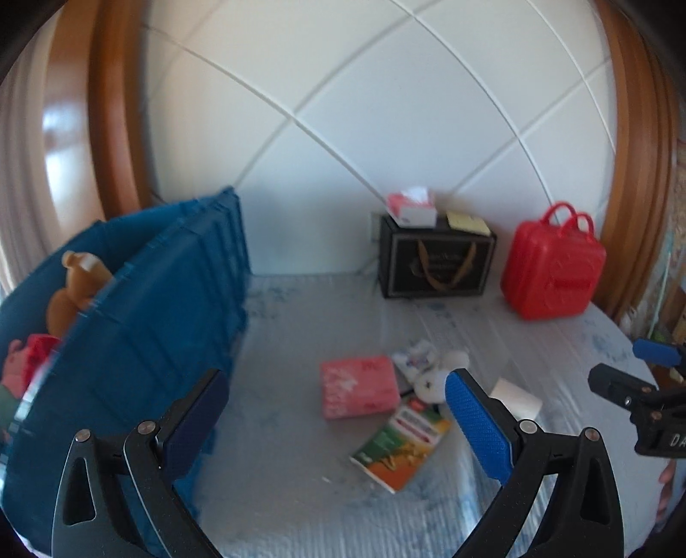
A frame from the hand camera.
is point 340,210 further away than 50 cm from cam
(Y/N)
Y

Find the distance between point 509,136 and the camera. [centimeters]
50.7 cm

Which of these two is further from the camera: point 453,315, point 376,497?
point 453,315

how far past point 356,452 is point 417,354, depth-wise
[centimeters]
15.2 cm

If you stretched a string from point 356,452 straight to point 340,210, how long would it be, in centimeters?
55.1 cm

